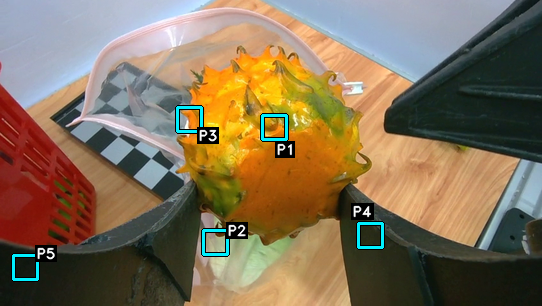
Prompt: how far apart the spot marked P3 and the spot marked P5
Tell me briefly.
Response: approx 8.8 cm

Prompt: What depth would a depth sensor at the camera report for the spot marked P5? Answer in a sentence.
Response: I'd estimate 4.2 cm.

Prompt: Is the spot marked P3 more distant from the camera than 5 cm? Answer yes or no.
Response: Yes.

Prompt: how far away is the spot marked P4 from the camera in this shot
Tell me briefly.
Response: 9.9 cm or so.

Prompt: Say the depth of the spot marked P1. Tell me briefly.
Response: 10.7 cm.

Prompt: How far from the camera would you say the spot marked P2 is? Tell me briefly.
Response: 37.8 cm from the camera.

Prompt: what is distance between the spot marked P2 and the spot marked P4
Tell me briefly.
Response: Somewhere around 31.6 cm.

